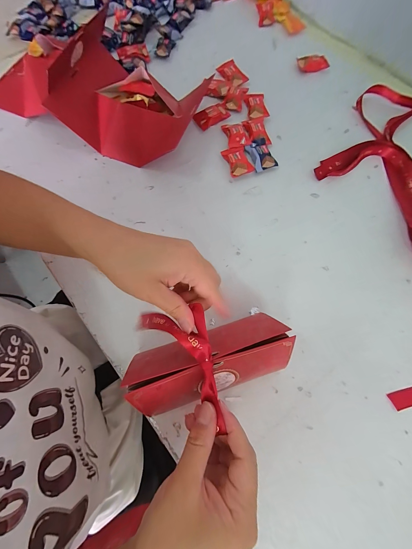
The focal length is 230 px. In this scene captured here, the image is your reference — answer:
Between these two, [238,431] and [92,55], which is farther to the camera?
[92,55]

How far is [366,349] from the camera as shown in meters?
0.289

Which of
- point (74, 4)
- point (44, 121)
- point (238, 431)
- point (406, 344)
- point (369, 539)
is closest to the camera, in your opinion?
point (238, 431)

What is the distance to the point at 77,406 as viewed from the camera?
0.246m

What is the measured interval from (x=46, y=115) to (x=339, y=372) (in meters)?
0.573

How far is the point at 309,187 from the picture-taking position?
36.0cm

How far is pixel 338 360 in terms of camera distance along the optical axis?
285 mm

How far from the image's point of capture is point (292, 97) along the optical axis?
42.6 centimetres

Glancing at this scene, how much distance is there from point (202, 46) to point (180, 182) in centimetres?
31.3

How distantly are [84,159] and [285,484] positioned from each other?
51.4 centimetres

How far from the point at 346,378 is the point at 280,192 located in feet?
0.883

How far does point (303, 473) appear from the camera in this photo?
248mm

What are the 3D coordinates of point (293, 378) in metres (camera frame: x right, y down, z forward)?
(0.105, 0.125, 0.277)

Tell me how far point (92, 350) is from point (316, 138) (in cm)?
50.7

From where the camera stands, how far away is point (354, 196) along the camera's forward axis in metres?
0.357

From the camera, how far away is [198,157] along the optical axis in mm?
372

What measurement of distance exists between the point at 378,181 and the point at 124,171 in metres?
0.404

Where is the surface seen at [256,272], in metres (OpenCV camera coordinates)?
(0.070, -0.002, 0.319)

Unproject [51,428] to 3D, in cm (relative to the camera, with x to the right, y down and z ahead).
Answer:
(-13.6, 13.6, 20.3)

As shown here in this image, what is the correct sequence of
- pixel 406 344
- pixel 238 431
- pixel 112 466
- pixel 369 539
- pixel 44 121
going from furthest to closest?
pixel 44 121 > pixel 112 466 > pixel 406 344 > pixel 369 539 > pixel 238 431

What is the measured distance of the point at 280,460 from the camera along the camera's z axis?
0.822 ft

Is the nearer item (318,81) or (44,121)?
(44,121)

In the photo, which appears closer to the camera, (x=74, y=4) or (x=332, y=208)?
(x=332, y=208)
